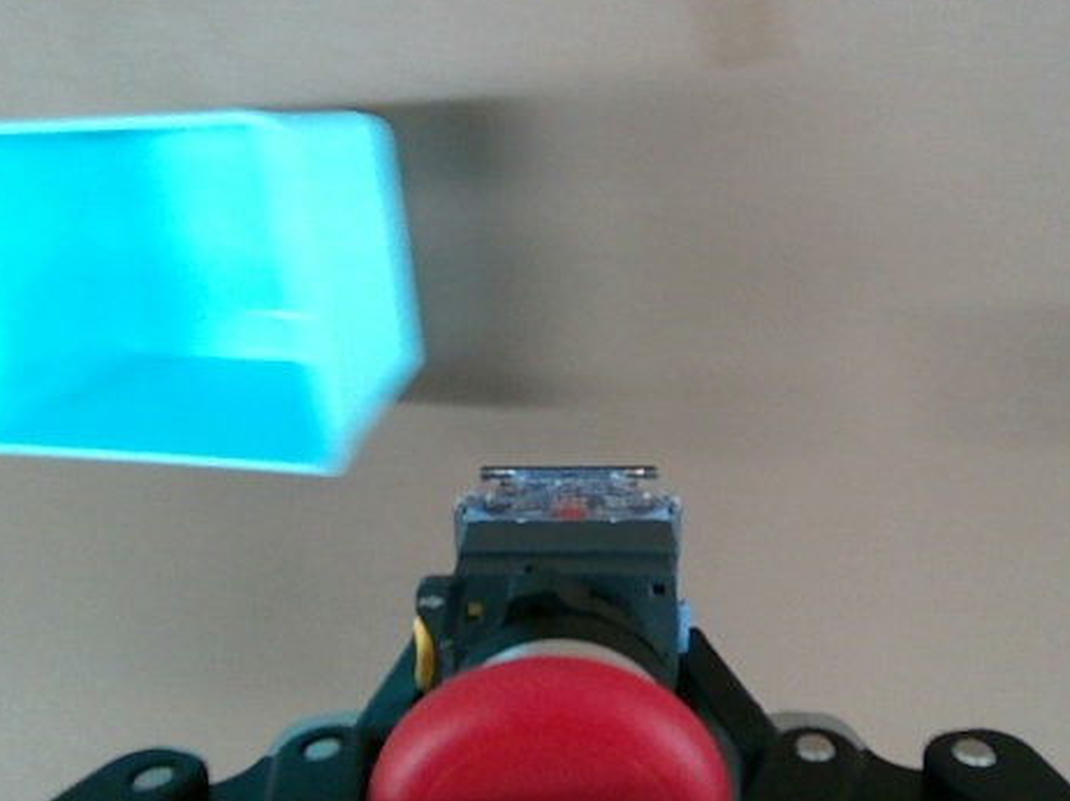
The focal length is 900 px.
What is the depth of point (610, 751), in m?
0.090
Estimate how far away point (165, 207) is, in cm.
34.1
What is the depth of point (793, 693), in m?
0.346
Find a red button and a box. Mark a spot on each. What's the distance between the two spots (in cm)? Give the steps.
Red button: pixel (550, 772), depth ~ 9.0 cm
Box: pixel (156, 285), depth ~ 35.4 cm
Offset in the image plane ~ 18.8 cm
Depth offset = 35.4 - 9.0 = 26.4 cm
Total distance = sqrt(offset in the image plane**2 + depth offset**2) = sqrt(18.8**2 + 26.4**2) = 32.4 cm
